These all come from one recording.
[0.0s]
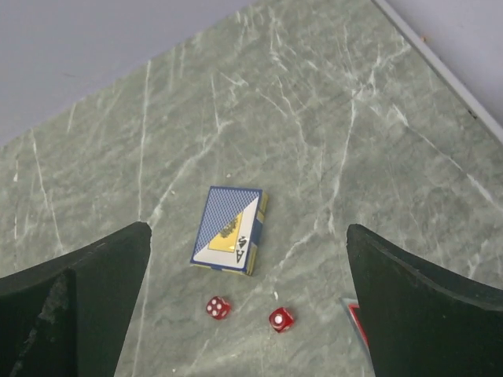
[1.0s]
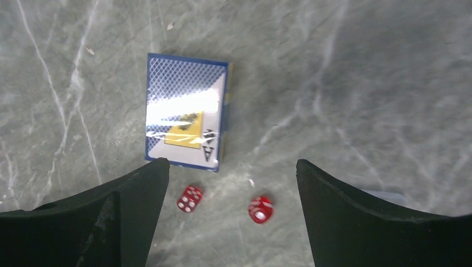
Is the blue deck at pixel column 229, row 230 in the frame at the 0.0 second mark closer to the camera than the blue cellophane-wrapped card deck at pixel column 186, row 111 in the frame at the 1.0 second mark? no
